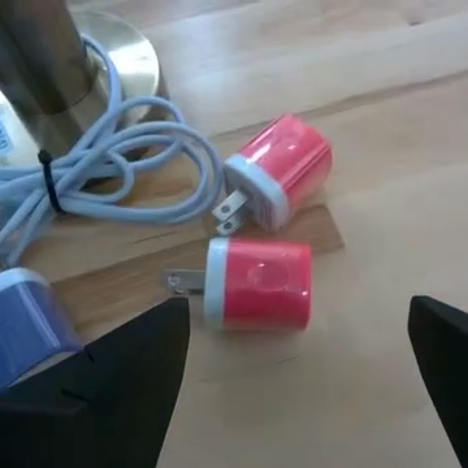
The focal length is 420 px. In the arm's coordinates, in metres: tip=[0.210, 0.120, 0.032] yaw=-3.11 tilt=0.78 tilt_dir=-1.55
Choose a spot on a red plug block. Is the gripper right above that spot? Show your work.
Red plug block: at (261, 280)
Where the gripper would land: (294, 337)
Gap right in the image ≈ -0.010 m
Gap up in the image ≈ 0.016 m
Image right, in the arm's axes = (cos(yaw), sin(yaw)) = (cos(-3.11), sin(-3.11)) = (-1.000, -0.032)
Image up, in the arm's axes = (-sin(yaw), cos(yaw)) = (0.032, -1.000)
Move = gap right · image right + gap up · image up = -0.010 · (-1.000, -0.032) + 0.016 · (0.032, -1.000) = (0.011, -0.016) m
New position = tip + move = (0.210, 0.120) + (0.011, -0.016) = (0.221, 0.104) m
Distance to move = √(0.011² + (-0.016)²) = 0.019 m
Lined up (within 0.02 m)? 0.019 < 0.02, so yes
